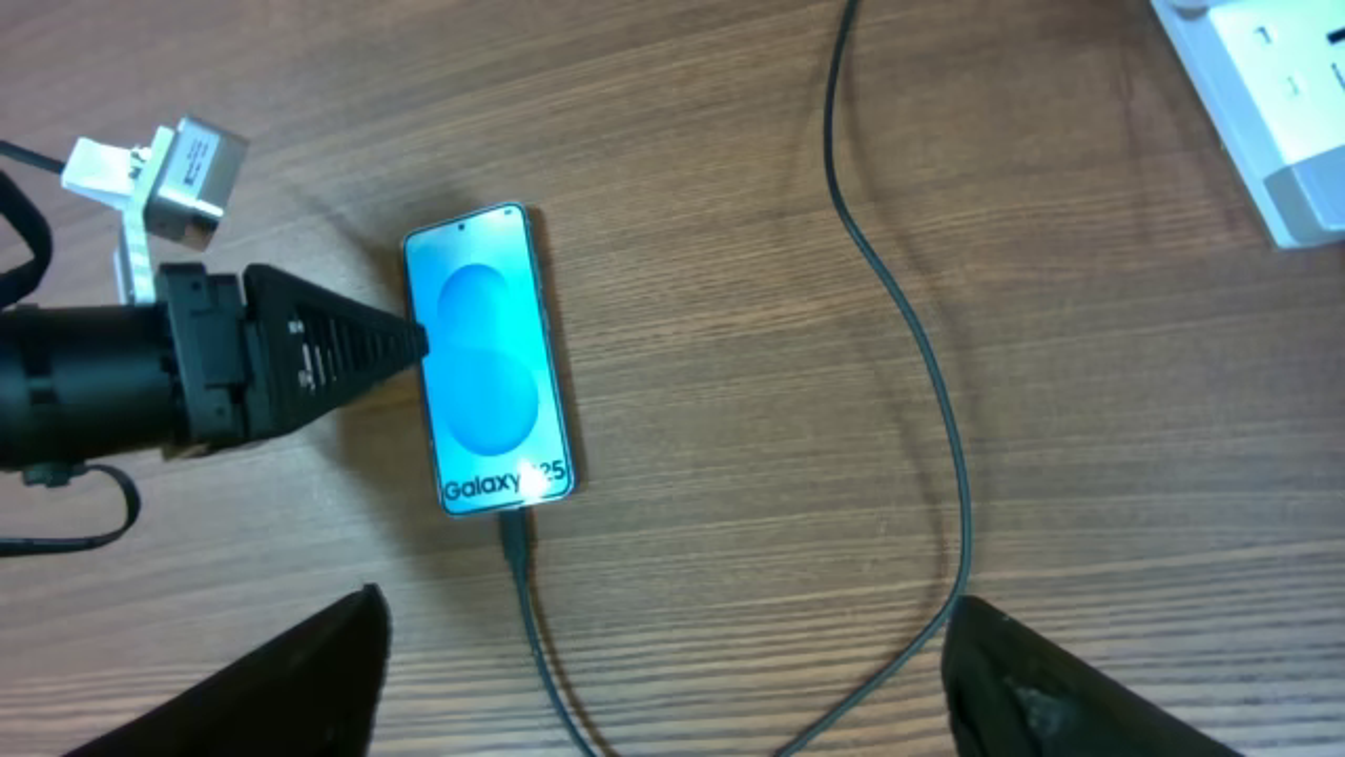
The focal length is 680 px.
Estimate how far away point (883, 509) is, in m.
0.30
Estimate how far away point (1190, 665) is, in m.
0.27
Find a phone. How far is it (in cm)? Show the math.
Location: (473, 282)
Edge pixels: (460, 220), (510, 506)
Size in the image = √((510 − 460)² + (506 − 220)²) = 290 px
True size ≈ 14.4 cm
Depth = focal length × true size ÷ size in the image = 680 × 14.4 ÷ 290 = 33.8 cm
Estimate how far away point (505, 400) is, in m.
0.33
